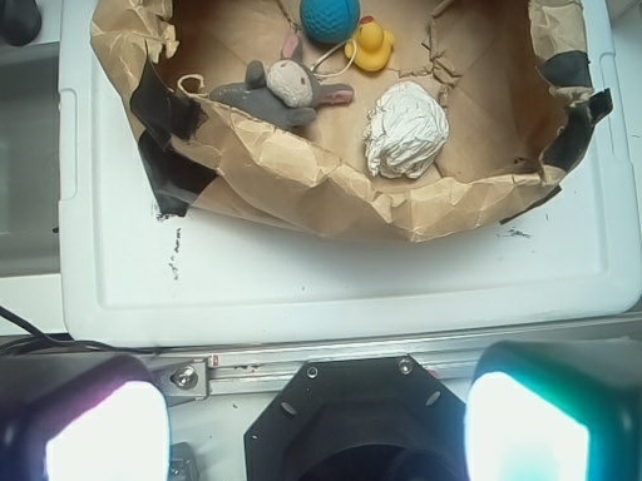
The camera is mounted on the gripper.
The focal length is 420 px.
Question: Estimate the distance from the camera to the spot at pixel (261, 65). Measure in cm. Round it.
Answer: 25 cm.

Question: The spot at pixel (625, 189) — depth in cm? Round it.
Answer: 29 cm.

Question: For this image, determine the depth of the spot at pixel (88, 24). Measure in cm. Round it.
Answer: 29 cm.

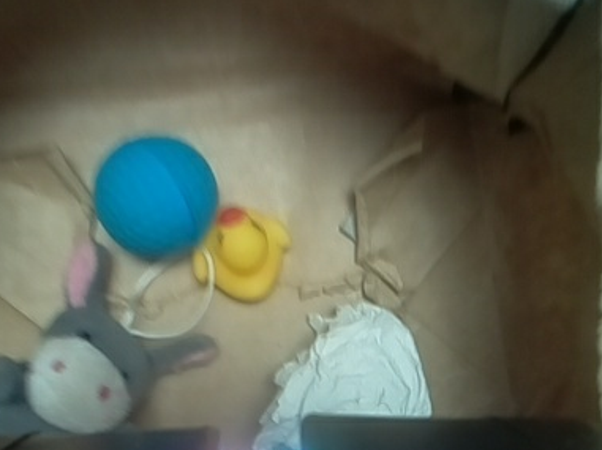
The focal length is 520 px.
Question: Estimate the distance from the camera to the spot at pixel (122, 71). Measure in cm. Round it.
Answer: 19 cm.

Question: The spot at pixel (596, 262) — depth in cm? Round it.
Answer: 12 cm.

Question: For this image, determine the depth of the spot at pixel (598, 33). Measure in cm. Round it.
Answer: 10 cm.

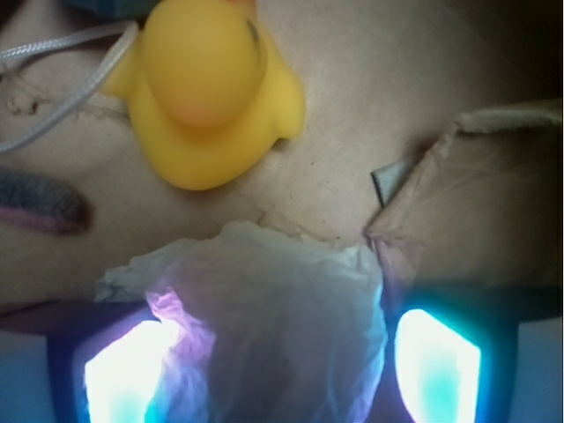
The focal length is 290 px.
Question: Estimate the distance from the camera to the spot at pixel (369, 193). Measure in cm. Round it.
Answer: 7 cm.

Question: The spot at pixel (397, 24) — depth in cm? Round it.
Answer: 6 cm.

Question: For this image, determine the depth of the spot at pixel (473, 240). Measure in cm. Round it.
Answer: 7 cm.

